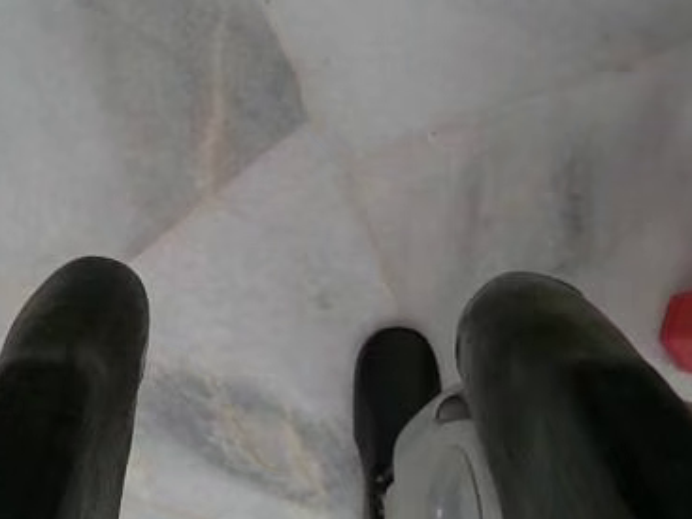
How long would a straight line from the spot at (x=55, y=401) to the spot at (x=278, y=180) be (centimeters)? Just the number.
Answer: 60.8
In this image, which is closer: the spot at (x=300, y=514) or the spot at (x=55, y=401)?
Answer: spot at (x=55, y=401)
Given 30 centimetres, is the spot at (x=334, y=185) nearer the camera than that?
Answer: No
